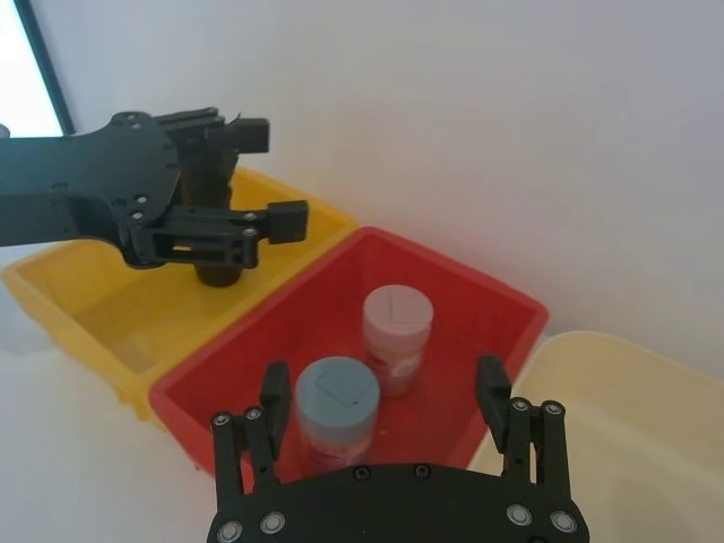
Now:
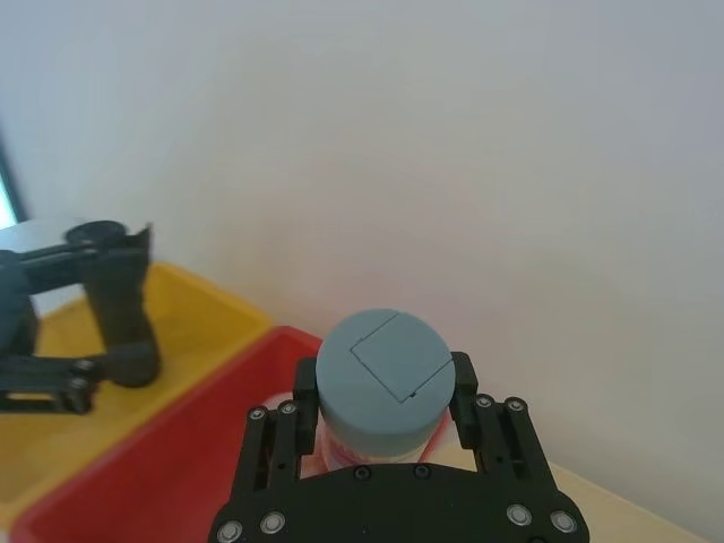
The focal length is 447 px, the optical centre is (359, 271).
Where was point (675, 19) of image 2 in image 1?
out of view
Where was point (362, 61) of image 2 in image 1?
out of view
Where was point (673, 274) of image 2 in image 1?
out of view
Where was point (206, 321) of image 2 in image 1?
hidden
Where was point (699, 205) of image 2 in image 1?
out of view
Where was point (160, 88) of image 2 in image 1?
out of view
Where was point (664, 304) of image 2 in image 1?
out of view
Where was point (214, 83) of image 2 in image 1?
out of view
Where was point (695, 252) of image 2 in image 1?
out of view
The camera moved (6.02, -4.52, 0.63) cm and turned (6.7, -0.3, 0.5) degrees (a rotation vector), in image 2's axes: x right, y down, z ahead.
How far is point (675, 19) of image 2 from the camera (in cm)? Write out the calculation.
Same point in image 1: out of view, so can't triangulate
Estimated depth ≈ 18.3 cm
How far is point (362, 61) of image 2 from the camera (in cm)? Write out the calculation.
Same point in image 1: out of view, so can't triangulate
Estimated depth ≈ 28.2 cm
